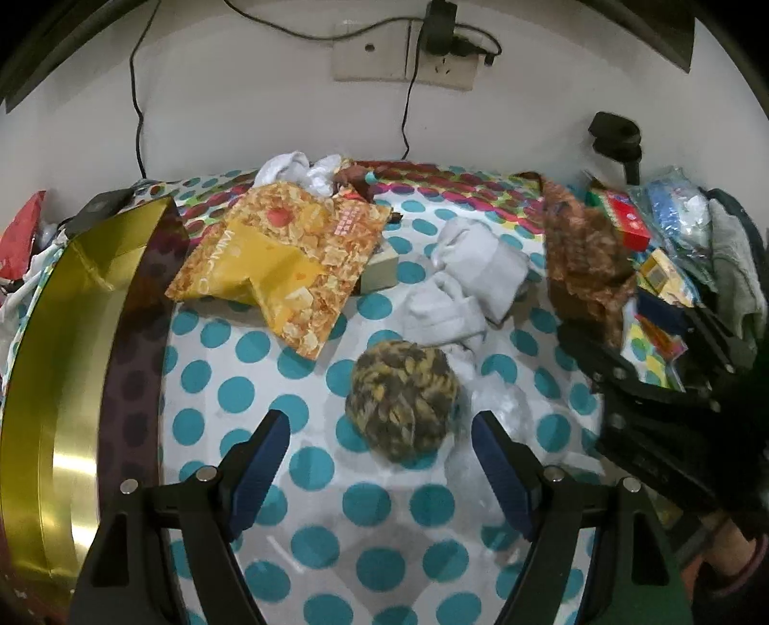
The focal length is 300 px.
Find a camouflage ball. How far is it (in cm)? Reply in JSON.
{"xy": [404, 389], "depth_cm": 11.9}
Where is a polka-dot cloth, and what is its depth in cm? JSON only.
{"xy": [359, 539], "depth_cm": 12.0}
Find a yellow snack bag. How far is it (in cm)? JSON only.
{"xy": [287, 252], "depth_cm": 18.0}
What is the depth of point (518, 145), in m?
0.33
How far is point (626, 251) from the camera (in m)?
0.10
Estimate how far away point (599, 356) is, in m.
0.12
